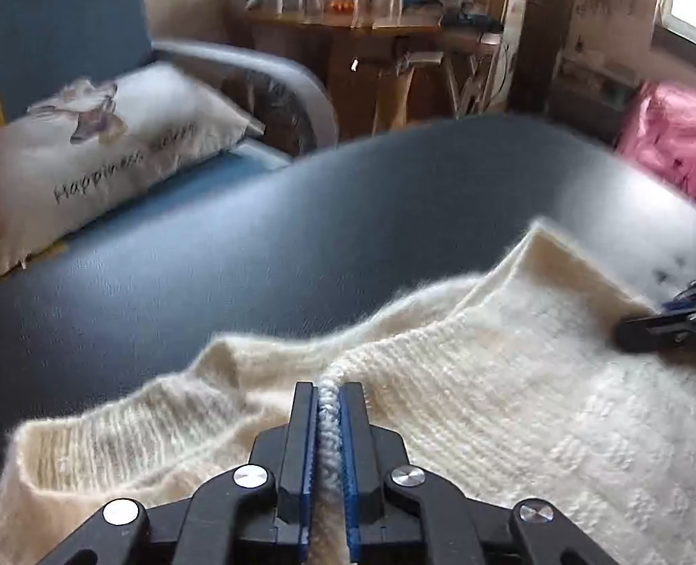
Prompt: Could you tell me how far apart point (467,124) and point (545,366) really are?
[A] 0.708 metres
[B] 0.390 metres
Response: B

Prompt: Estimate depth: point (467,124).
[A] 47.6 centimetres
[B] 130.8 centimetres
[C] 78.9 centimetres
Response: A

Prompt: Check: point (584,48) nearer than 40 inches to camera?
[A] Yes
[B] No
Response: B

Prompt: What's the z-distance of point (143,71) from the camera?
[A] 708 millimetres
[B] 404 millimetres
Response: A

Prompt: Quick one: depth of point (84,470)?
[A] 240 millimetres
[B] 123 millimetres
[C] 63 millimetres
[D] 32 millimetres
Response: B

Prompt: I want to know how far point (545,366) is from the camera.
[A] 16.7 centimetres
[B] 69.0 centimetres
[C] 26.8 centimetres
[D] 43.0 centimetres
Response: A

